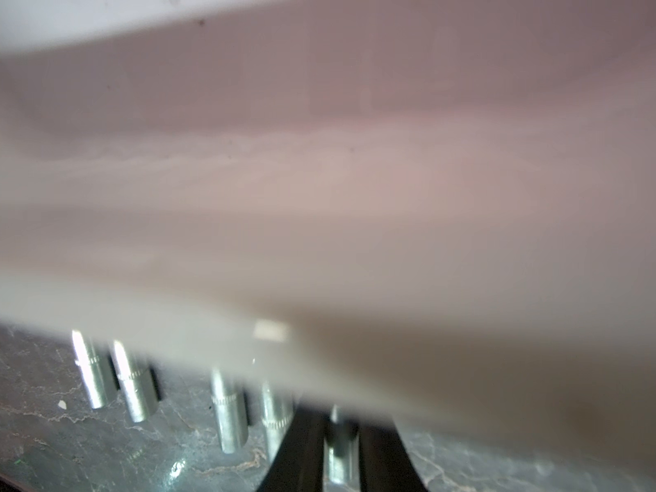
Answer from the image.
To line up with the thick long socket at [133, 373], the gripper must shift left.
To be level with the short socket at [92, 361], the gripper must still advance 32 millimeters.
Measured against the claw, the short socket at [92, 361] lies left.
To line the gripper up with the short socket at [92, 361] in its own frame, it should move 120 millimeters to the left and 20 millimeters down.
